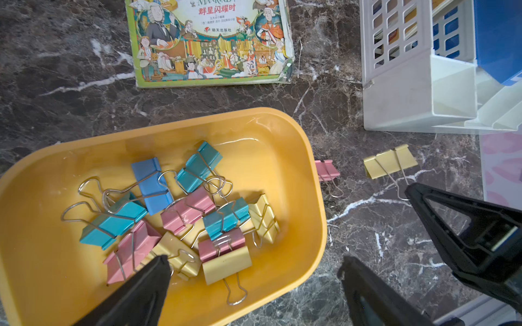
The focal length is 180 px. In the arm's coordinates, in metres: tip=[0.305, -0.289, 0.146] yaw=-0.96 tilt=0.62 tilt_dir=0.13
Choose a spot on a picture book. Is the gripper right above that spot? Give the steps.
Picture book: at (200, 42)
Where the gripper would land: (222, 219)
Error right in the picture ≈ -0.027 m
Error up in the picture ≈ 0.188 m
Picture right, in the arm's axes = (cos(yaw), sin(yaw)) = (cos(-0.96), sin(-0.96)) = (0.574, -0.819)
Picture up, in the arm's axes = (-sin(yaw), cos(yaw)) = (0.819, 0.574)
Move = error right × picture right + error up × picture up = -0.027 × (0.574, -0.819) + 0.188 × (0.819, 0.574) = (0.138, 0.130) m
New position = tip + move = (0.305, -0.289) + (0.138, 0.130) = (0.443, -0.159) m
Length of the move = √(0.138² + 0.130²) = 0.190 m
Lined up (within 0.02 m)? 0.190 ≥ 0.02, so no
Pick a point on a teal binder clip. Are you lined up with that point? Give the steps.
Teal binder clip: at (232, 214)
Where the gripper would land: (222, 219)
Error right in the picture ≈ 0.011 m
Error up in the picture ≈ 0.004 m
Picture right, in the arm's axes = (cos(yaw), sin(yaw)) = (cos(-0.96), sin(-0.96)) = (0.574, -0.819)
Picture up, in the arm's axes = (-sin(yaw), cos(yaw)) = (0.819, 0.574)
Move = error right × picture right + error up × picture up = 0.011 × (0.574, -0.819) + 0.004 × (0.819, 0.574) = (0.010, -0.007) m
New position = tip + move = (0.305, -0.289) + (0.010, -0.007) = (0.315, -0.296) m
Length of the move = √(0.010² + (-0.007)²) = 0.012 m
Lined up (within 0.02 m)? 0.012 < 0.02, so yes
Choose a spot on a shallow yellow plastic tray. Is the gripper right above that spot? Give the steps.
Shallow yellow plastic tray: at (53, 272)
Where the gripper would land: (222, 219)
Error right in the picture ≈ -0.135 m
Error up in the picture ≈ -0.027 m
Picture right, in the arm's axes = (cos(yaw), sin(yaw)) = (cos(-0.96), sin(-0.96)) = (0.574, -0.819)
Picture up, in the arm's axes = (-sin(yaw), cos(yaw)) = (0.819, 0.574)
Move = error right × picture right + error up × picture up = -0.135 × (0.574, -0.819) + (-0.027) × (0.819, 0.574) = (-0.100, 0.095) m
New position = tip + move = (0.305, -0.289) + (-0.100, 0.095) = (0.205, -0.194) m
Length of the move = √((-0.100)² + 0.095²) = 0.138 m
Lined up (within 0.02 m)? 0.138 ≥ 0.02, so no
